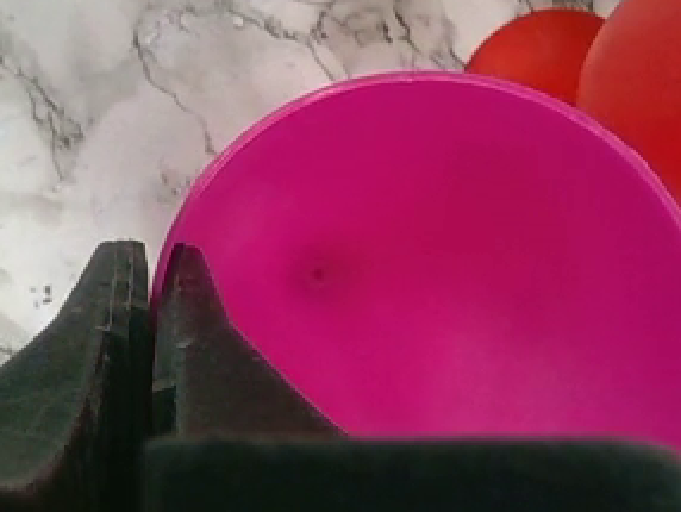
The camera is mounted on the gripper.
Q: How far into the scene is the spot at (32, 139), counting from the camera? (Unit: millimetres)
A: around 305 mm
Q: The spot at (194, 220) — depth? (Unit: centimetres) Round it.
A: around 13 cm
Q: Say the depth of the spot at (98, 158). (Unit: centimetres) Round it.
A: around 31 cm
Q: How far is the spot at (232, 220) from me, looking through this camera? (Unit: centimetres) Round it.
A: around 14 cm
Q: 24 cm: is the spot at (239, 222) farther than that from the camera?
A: no
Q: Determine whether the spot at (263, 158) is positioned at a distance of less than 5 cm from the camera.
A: no
